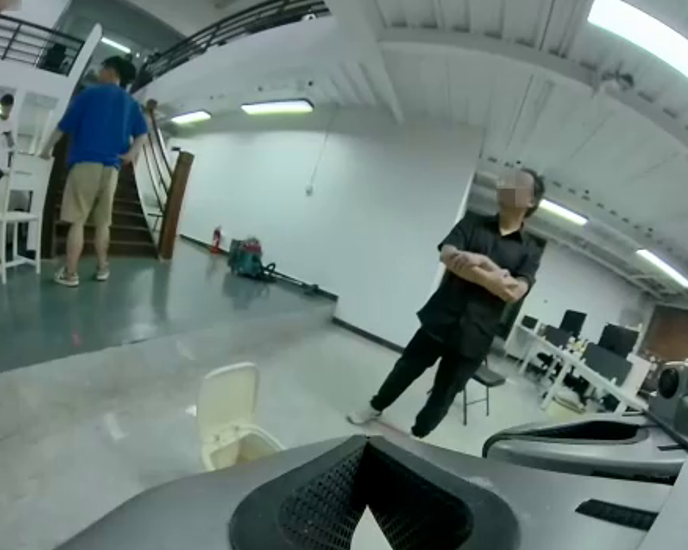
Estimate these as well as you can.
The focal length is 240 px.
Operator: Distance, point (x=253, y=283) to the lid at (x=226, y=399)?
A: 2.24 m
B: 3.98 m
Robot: A
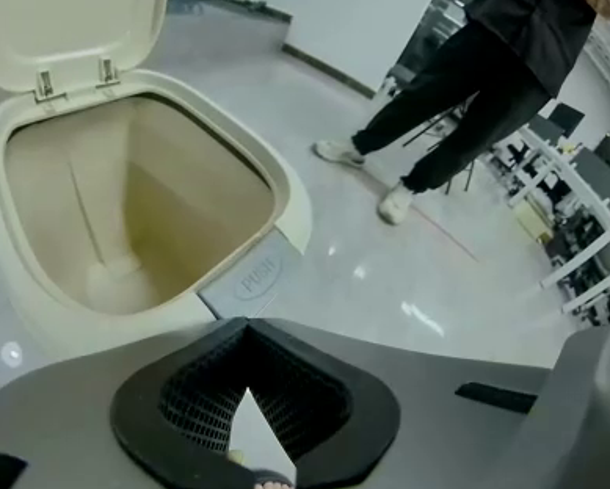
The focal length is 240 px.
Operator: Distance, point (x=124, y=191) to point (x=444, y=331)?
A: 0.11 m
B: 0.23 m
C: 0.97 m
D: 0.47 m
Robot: C
